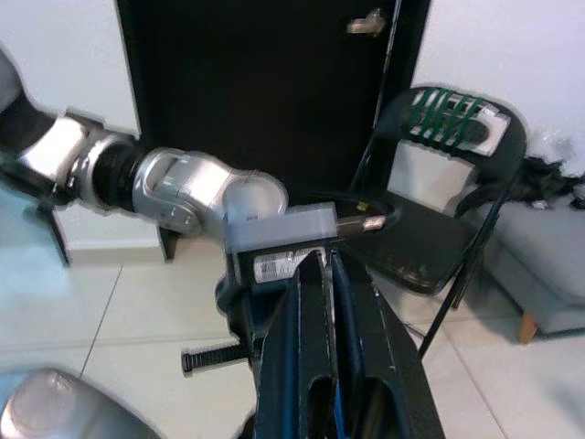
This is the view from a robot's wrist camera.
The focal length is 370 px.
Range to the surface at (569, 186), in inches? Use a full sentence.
From the viewpoint of this photo, the surface at (569, 186) is 43.1 inches away.
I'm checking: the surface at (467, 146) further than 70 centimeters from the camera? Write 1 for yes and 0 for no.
1
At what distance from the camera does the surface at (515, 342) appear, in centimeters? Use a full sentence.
Seen from the camera, the surface at (515, 342) lies at a depth of 108.2 centimeters.
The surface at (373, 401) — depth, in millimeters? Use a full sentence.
From the viewpoint of this photo, the surface at (373, 401) is 67 millimeters away.
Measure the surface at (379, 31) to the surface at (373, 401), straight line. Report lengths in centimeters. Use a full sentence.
The surface at (379, 31) and the surface at (373, 401) are 114.0 centimeters apart.
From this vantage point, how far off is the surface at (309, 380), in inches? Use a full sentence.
The depth of the surface at (309, 380) is 2.6 inches.
